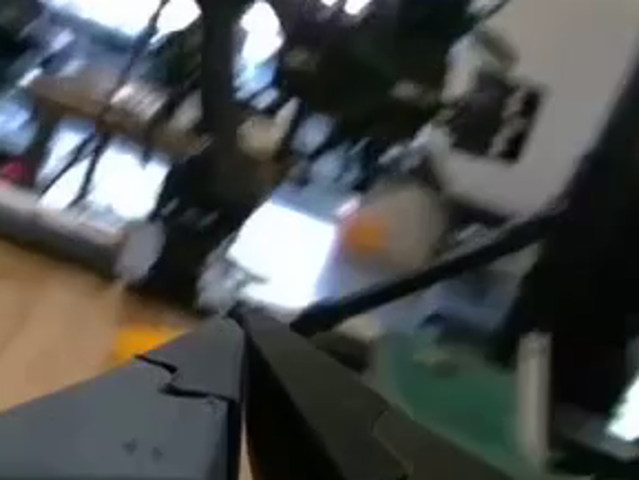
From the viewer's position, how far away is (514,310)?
2.644 feet

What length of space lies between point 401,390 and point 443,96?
0.311 metres

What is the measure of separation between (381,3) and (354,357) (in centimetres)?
39.9

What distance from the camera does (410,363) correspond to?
2.360ft

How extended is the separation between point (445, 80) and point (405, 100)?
0.033 meters

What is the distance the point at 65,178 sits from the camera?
2609 mm

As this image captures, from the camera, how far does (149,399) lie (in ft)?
0.241

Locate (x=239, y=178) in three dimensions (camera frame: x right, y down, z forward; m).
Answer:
(-0.083, -0.063, 0.730)

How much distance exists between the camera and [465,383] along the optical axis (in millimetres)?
720

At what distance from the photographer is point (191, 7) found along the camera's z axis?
785 millimetres

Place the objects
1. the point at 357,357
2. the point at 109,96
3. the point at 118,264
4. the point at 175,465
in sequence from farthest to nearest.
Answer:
1. the point at 109,96
2. the point at 357,357
3. the point at 118,264
4. the point at 175,465

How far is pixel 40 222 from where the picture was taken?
30.21 inches

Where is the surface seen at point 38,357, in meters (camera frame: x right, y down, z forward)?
(-0.216, 0.091, 0.527)

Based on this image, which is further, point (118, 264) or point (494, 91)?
point (118, 264)

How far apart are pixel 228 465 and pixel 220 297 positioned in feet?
2.309

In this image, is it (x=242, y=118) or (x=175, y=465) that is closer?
(x=175, y=465)

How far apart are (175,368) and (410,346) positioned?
0.655 m

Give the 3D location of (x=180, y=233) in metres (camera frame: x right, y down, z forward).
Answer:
(-0.148, -0.007, 0.748)

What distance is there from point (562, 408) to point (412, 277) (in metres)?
0.272

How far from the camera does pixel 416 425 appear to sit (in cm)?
7.4

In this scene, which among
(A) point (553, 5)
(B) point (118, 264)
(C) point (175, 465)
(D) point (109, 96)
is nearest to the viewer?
(C) point (175, 465)

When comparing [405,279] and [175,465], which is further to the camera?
[405,279]

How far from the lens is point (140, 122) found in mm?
1963
